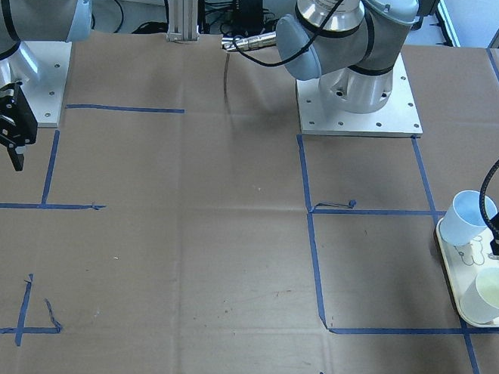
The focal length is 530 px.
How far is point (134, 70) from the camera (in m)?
1.148
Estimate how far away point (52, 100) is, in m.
1.080
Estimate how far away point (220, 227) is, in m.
0.953
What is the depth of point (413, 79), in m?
1.164
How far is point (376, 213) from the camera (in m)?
0.986
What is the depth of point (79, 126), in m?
1.050
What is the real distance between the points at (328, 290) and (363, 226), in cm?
15.7
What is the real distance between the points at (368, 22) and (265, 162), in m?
0.305
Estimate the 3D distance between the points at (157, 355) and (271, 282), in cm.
22.9
